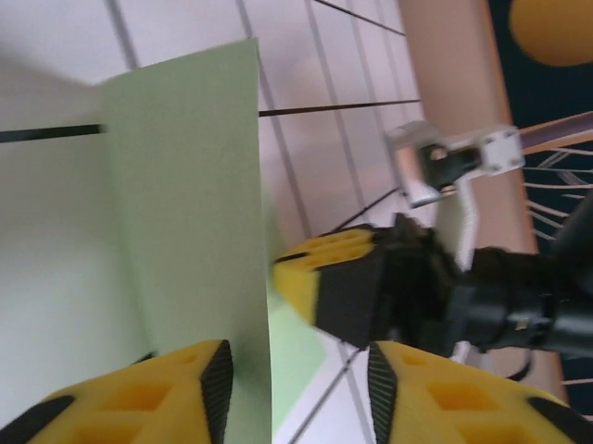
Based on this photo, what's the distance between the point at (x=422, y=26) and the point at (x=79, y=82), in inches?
~24.2 in.
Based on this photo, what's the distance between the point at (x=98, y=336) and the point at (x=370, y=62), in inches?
~15.7 in.
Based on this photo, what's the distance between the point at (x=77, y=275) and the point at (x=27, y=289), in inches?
~0.7 in.
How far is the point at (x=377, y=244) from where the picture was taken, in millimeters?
~209 mm.
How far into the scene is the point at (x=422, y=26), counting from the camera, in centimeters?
~61.1 cm.
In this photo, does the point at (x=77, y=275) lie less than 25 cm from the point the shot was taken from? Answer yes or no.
Yes.
